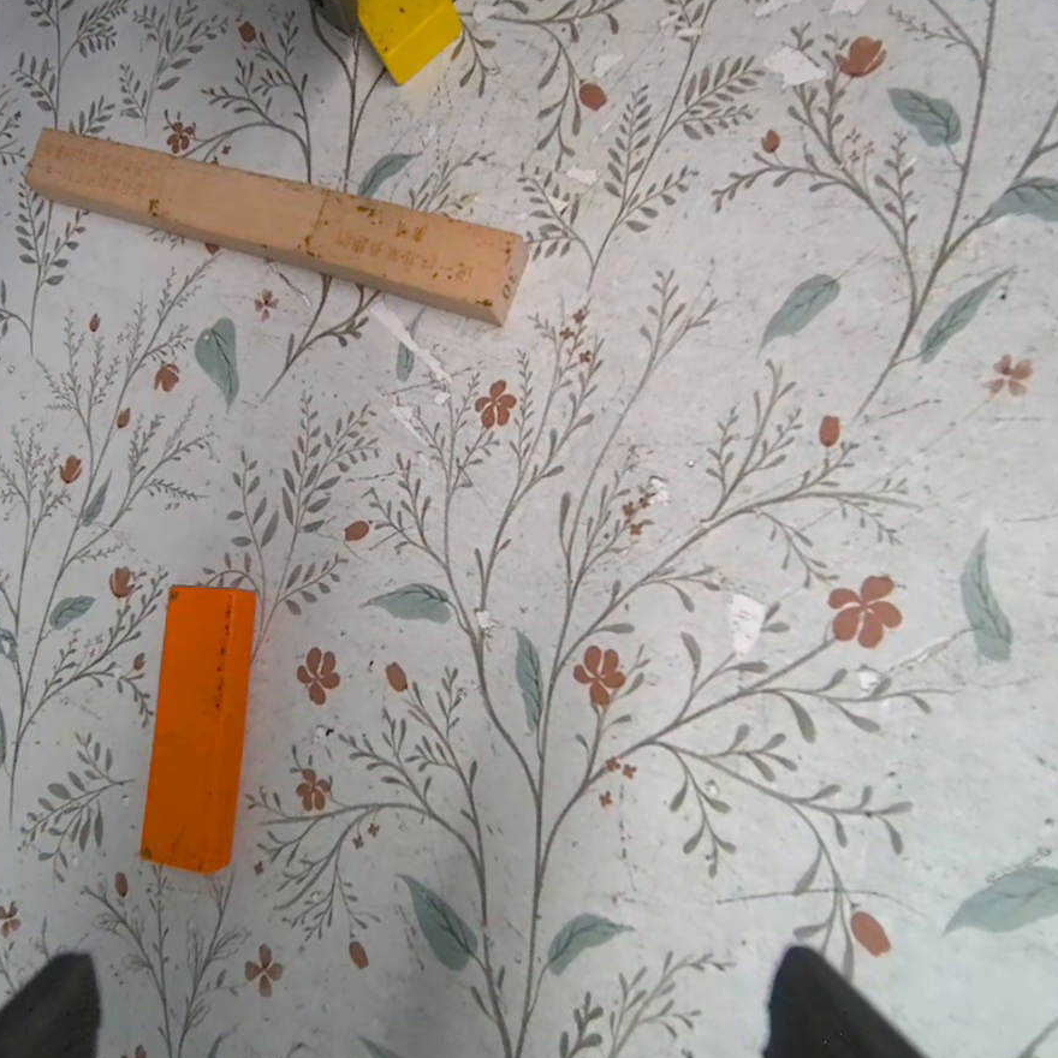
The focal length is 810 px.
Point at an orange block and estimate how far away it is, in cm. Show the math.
Location: (200, 726)
Edges: (155, 724), (245, 734)
Span in pixels = sqrt((245 - 155)^2 + (734 - 724)^2) = 91 px
True span: about 3.2 cm
Depth = focal length * true span / span in pixels = 810 * 3.2 / 91 = 28.5 cm
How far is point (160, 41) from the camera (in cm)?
34.3
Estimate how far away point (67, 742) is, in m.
0.310
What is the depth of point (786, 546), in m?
0.228
